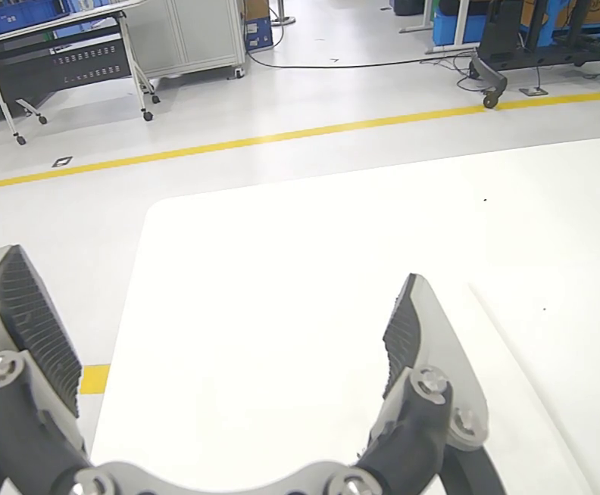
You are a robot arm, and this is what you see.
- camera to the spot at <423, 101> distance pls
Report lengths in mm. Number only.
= 2435
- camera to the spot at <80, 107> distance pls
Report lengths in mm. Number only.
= 2898
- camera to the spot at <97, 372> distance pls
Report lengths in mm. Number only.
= 1046
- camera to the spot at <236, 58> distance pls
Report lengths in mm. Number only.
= 3153
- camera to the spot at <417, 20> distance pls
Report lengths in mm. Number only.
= 3953
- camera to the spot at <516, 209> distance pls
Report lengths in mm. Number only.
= 442
